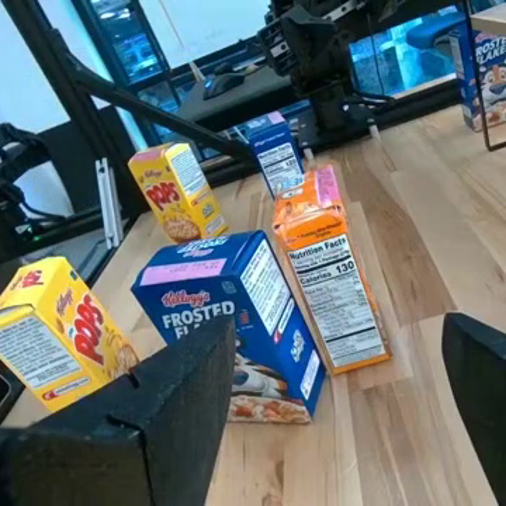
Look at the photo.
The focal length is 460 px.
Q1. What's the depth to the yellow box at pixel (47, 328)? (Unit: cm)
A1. 28.8 centimeters

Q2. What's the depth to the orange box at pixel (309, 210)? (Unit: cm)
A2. 26.2 centimeters

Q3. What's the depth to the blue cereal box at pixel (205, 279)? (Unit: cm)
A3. 23.6 centimeters

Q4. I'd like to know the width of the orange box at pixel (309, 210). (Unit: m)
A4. 0.038 meters

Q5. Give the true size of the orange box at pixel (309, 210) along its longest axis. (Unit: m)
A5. 0.131 meters

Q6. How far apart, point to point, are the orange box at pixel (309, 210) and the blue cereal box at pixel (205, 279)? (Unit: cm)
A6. 7.1 centimeters

